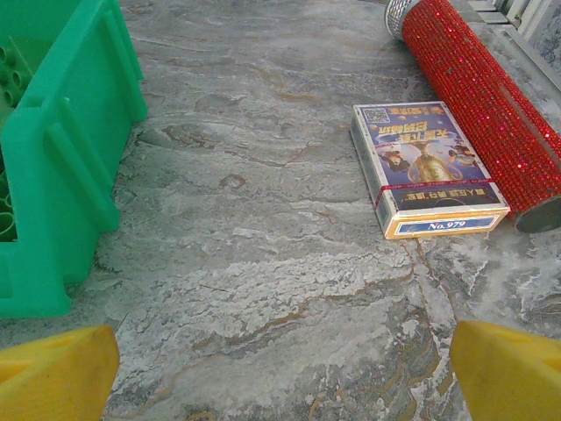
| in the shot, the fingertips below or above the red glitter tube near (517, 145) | below |
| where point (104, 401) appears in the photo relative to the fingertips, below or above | below |
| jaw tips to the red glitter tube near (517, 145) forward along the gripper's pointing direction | 9.8 cm |
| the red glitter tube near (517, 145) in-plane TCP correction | 11.8 cm right and 2.9 cm up |
